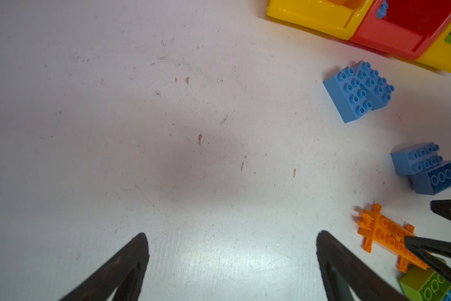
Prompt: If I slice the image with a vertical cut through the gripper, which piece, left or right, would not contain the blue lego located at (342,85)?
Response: left

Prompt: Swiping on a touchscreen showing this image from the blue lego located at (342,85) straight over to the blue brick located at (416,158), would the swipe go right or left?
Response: right

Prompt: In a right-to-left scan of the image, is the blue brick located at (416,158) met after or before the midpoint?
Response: before

